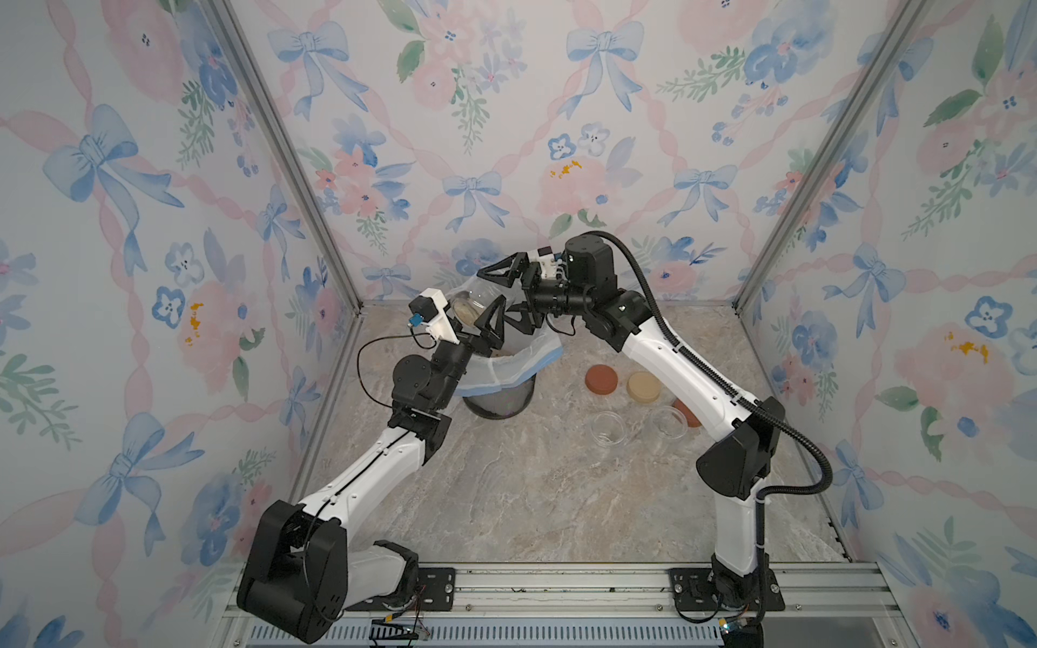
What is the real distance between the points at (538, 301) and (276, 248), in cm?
63.6
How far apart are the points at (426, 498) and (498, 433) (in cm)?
21.3
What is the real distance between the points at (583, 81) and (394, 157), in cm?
44.3
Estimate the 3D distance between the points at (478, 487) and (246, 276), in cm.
63.4
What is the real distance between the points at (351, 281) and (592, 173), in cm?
74.9
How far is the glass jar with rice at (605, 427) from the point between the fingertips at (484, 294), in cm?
46.6
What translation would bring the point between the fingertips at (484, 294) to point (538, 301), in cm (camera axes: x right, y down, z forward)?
9.2, 1.6, -4.0
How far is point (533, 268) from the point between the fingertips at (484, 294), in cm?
10.2
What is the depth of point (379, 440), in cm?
56.6
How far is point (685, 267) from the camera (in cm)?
117.5
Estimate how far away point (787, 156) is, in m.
0.923
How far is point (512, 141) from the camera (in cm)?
90.5
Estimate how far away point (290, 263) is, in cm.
92.6
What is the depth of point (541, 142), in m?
0.907
